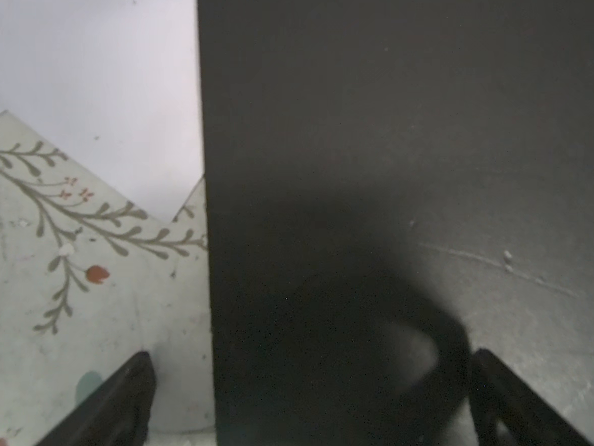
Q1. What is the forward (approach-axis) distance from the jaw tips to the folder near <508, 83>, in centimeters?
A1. 3.7

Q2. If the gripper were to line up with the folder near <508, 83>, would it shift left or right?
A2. right

